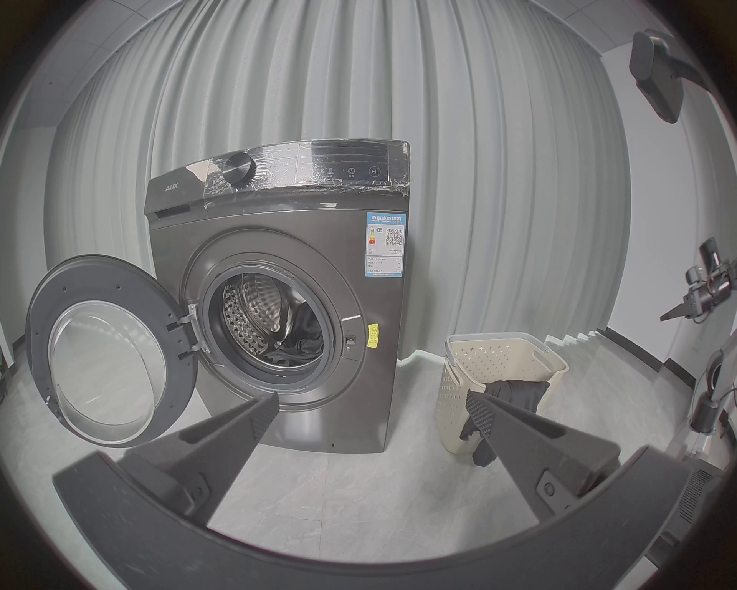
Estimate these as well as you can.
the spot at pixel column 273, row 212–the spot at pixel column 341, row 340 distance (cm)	27.8
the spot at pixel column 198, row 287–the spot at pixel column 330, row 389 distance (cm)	39.2
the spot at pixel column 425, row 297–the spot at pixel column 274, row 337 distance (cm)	73.5
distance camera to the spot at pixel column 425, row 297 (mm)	1015
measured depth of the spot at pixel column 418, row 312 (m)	1.019
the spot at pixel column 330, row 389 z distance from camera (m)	0.451
